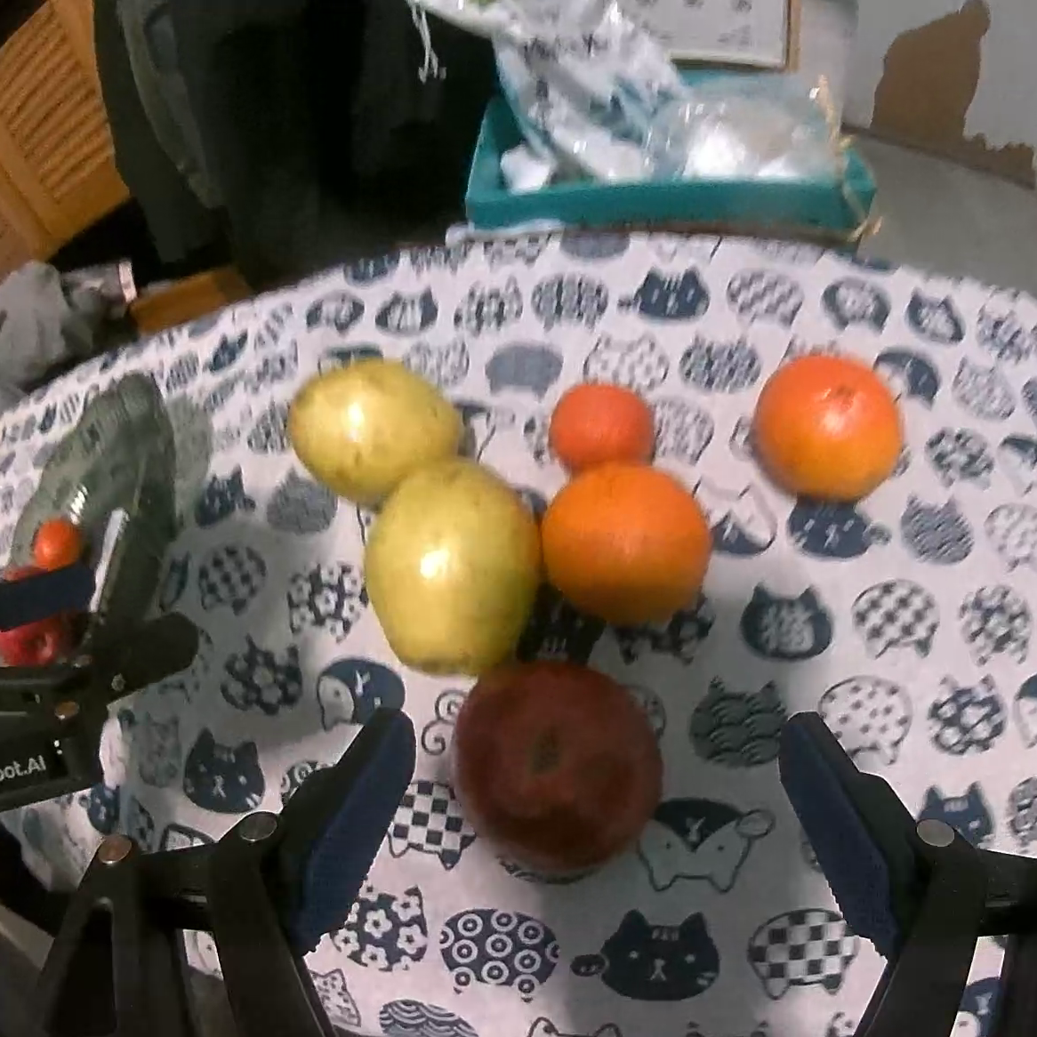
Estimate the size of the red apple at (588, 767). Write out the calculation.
Physical size ~ 6.2 cm
Endpoints: (454, 767), (661, 767)
Size in the image = 661 - 454 = 207 px
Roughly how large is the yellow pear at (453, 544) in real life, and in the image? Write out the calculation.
Physical size ~ 7.4 cm
Endpoints: (450, 673), (455, 459)
Size in the image = sqrt((455 - 450)**2 + (673 - 459)**2) = 214 px
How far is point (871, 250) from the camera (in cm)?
80.5
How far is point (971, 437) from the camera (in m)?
0.233
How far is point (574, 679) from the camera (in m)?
0.166
